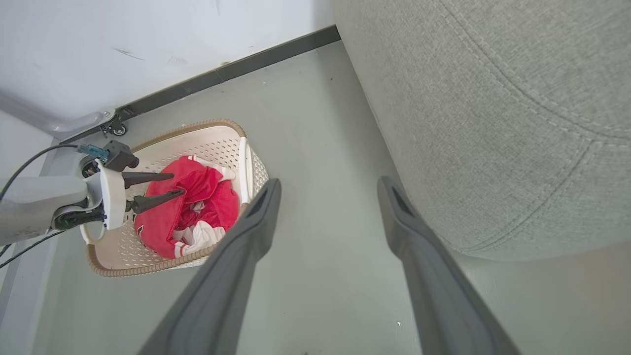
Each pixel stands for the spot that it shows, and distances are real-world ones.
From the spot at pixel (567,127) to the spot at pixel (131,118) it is 920 millimeters.
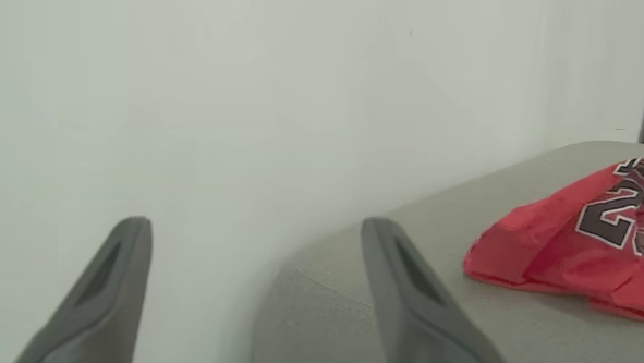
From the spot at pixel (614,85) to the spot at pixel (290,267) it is 1216 millimeters.
